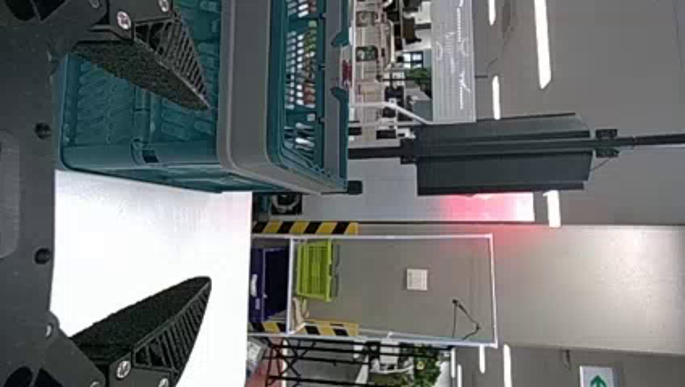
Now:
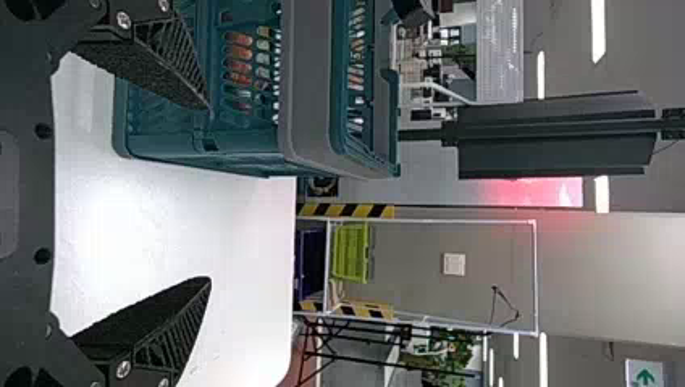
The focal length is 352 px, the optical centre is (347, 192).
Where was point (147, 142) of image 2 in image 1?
[85, 154]
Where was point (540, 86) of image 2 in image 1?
[495, 108]
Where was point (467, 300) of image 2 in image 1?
[430, 315]
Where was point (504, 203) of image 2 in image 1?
[463, 219]
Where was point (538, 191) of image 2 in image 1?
[496, 206]
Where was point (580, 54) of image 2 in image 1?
[529, 79]
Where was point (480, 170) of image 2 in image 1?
[438, 186]
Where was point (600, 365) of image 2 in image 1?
[558, 374]
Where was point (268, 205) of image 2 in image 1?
[222, 219]
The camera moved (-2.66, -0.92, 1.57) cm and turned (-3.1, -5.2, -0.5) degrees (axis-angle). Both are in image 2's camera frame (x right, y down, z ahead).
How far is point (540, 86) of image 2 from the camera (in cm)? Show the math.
In image 1: (495, 108)
Lens distortion: small
Corrected for the turn = (495, 108) rotated by (3.1, 5.2, 0.5) degrees = (538, 85)
Shift in x = 538 − 540 = -2 px, too small to triangulate
Depth ≈ 530.4 cm
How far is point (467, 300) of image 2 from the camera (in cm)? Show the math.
In image 1: (430, 315)
Lens distortion: small
Corrected for the turn = (430, 315) rotated by (3.1, 5.2, 0.5) degrees = (462, 298)
Shift in x = 462 − 467 = -5 px, too small to triangulate
Depth ≈ 208.9 cm
